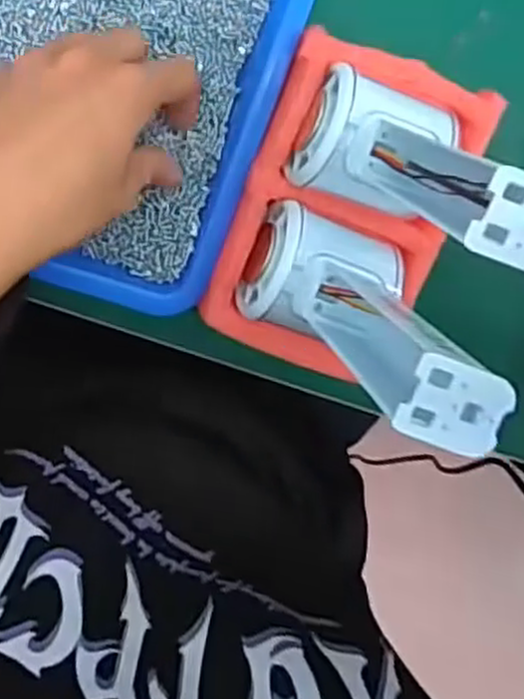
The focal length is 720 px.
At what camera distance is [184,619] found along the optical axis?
1.130 ft

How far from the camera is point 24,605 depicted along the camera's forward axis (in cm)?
30.4

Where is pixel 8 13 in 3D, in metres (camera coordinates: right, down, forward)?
(-0.114, -0.150, 0.291)

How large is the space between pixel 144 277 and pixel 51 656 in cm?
15.4

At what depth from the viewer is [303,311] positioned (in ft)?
1.039

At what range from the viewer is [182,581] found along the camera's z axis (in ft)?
1.189

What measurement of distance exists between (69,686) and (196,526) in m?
0.162

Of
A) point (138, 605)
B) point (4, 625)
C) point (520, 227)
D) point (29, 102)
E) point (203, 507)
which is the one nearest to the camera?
point (520, 227)

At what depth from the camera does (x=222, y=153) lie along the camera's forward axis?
13.28 inches

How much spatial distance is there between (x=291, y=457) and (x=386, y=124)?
24.7 centimetres

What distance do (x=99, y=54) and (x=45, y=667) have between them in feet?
0.740

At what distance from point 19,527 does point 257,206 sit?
0.168 meters

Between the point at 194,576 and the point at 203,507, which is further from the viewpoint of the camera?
the point at 203,507

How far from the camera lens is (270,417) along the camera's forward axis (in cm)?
47.5

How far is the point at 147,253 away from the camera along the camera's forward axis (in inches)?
13.75

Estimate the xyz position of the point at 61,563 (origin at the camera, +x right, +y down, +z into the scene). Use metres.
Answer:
(-0.086, 0.085, 0.327)

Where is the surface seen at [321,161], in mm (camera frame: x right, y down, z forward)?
(25, -77, 297)

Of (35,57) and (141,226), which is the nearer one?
(35,57)

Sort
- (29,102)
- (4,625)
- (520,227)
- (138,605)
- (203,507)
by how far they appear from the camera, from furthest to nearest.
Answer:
(203,507) > (138,605) > (4,625) > (29,102) > (520,227)

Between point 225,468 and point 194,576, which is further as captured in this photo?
point 225,468

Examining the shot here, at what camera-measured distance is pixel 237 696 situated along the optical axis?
1.052ft

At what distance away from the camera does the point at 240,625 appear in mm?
352

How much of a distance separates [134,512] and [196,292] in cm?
10.7
